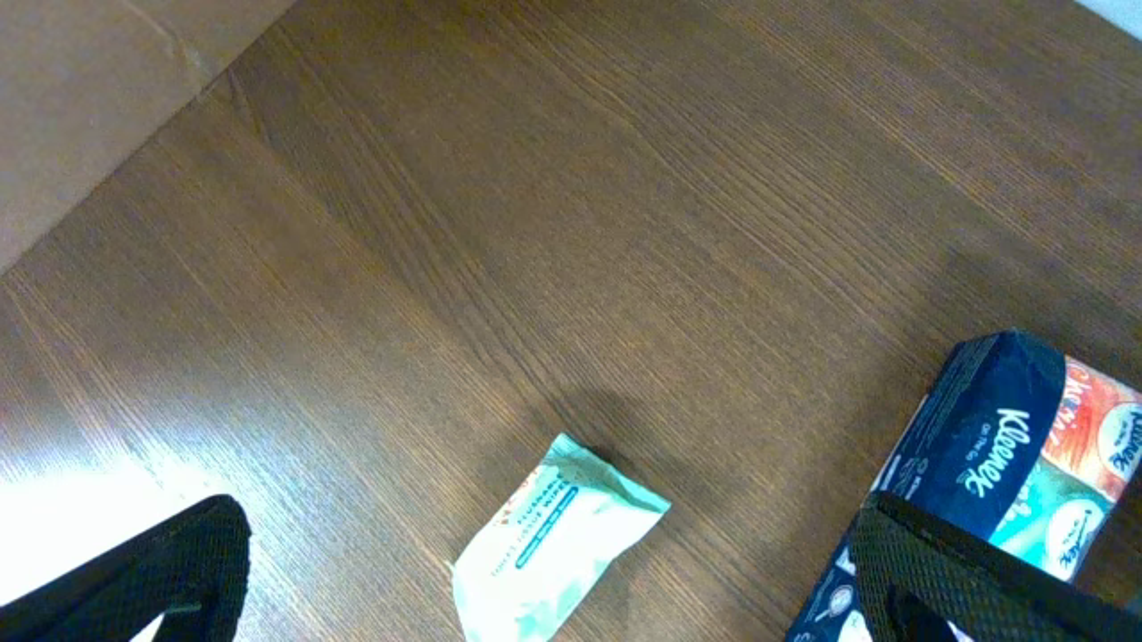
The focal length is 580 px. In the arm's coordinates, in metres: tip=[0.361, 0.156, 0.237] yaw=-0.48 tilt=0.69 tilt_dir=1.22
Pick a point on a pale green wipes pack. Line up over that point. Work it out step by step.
Pale green wipes pack: pixel (580, 510)
Where the gripper would land: (613, 479)
Error right in the image ≈ -0.016 m
Error up in the image ≈ -0.015 m
Image right, in the arm's axes = (cos(yaw), sin(yaw)) = (cos(-0.48), sin(-0.48)) = (0.887, -0.462)
Image up, in the arm's axes = (-sin(yaw), cos(yaw)) = (0.462, 0.887)
Move = error right · image right + error up · image up = -0.016 · (0.887, -0.462) + (-0.015) · (0.462, 0.887) = (-0.021, -0.006) m
Goal = tip + move = (0.361, 0.156) + (-0.021, -0.006) = (0.340, 0.150) m
Length of the move = √((-0.021)² + (-0.006)²) = 0.022 m
Lined up before the move (within 0.02 m)? 0.022 ≥ 0.02, so no
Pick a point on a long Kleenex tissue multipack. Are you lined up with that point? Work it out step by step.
Long Kleenex tissue multipack: pixel (1012, 460)
Where the gripper would land: (613, 479)
Error right in the image ≈ 0.181 m
Error up in the image ≈ 0.011 m
Image right, in the arm's axes = (cos(yaw), sin(yaw)) = (cos(-0.48), sin(-0.48)) = (0.887, -0.462)
Image up, in the arm's axes = (-sin(yaw), cos(yaw)) = (0.462, 0.887)
Move = error right · image right + error up · image up = 0.181 · (0.887, -0.462) + 0.011 · (0.462, 0.887) = (0.166, -0.074) m
Goal = tip + move = (0.361, 0.156) + (0.166, -0.074) = (0.527, 0.082) m
Length of the move = √(0.166² + (-0.074)²) = 0.182 m
Lined up (within 0.02 m)? 0.182 ≥ 0.02, so no
